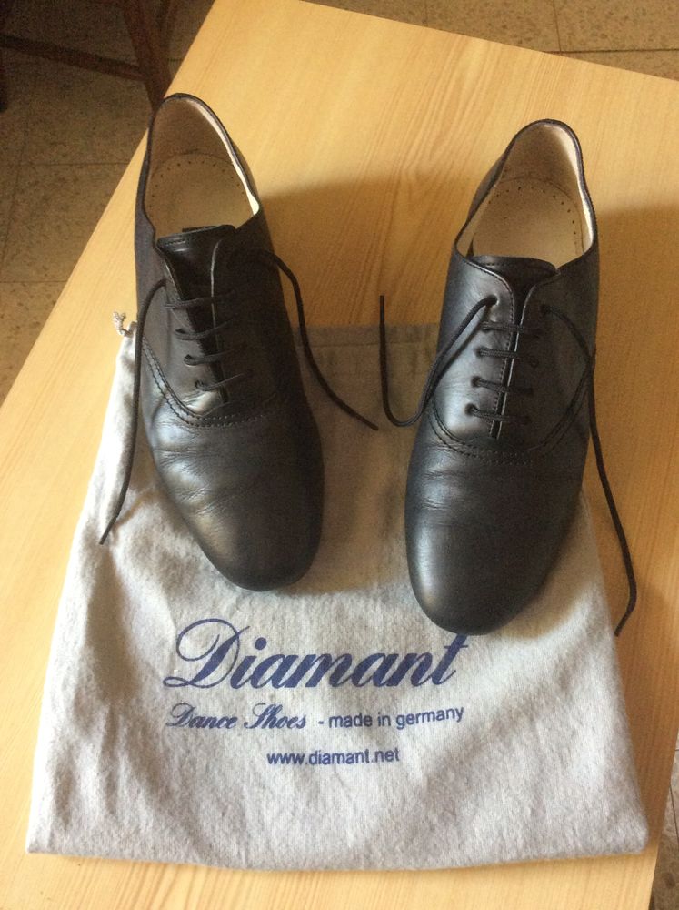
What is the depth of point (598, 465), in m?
0.40
